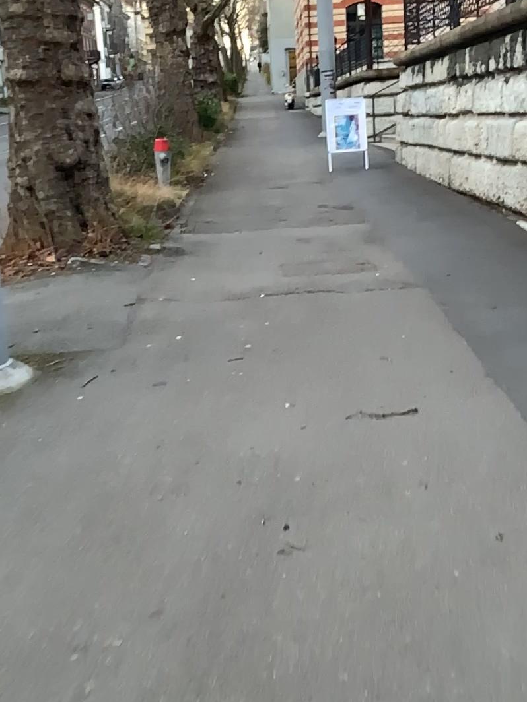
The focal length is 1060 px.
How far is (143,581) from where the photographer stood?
10.9ft

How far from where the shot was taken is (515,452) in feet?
13.7

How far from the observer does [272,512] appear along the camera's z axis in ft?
12.4

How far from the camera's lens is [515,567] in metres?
3.26

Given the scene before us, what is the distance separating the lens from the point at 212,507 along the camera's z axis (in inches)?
151

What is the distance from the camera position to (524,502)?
3715mm

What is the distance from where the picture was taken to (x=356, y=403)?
486 centimetres

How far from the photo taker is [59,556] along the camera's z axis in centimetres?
355
